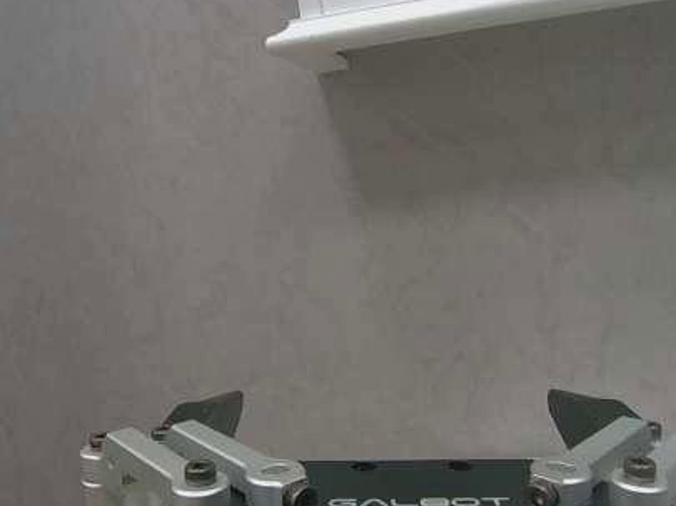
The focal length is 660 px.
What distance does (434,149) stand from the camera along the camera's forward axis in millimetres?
567

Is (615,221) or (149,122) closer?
(615,221)

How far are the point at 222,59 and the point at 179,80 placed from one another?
0.05 m

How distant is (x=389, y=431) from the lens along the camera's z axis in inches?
24.25

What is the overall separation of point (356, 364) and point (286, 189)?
17.5 cm

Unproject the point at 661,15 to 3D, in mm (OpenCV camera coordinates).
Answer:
(256, -187, 507)

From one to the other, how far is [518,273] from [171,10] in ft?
1.29

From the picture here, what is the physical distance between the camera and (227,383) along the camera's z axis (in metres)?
0.65

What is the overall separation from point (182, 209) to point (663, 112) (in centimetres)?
43.2

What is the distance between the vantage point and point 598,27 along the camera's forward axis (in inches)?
20.48

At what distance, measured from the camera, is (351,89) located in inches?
22.73

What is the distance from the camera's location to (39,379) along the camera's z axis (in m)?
0.70

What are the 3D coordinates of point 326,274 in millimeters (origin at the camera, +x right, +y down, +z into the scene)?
(-11, 20, 609)

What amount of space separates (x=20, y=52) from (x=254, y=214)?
11.24 inches

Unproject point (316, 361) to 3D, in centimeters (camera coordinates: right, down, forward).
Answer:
(-2.0, 10.3, 62.4)

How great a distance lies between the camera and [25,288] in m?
0.69

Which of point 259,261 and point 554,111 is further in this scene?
point 259,261

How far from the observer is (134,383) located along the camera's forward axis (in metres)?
0.68

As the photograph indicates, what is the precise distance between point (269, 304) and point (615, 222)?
1.041 feet

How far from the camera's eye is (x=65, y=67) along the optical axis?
0.64m
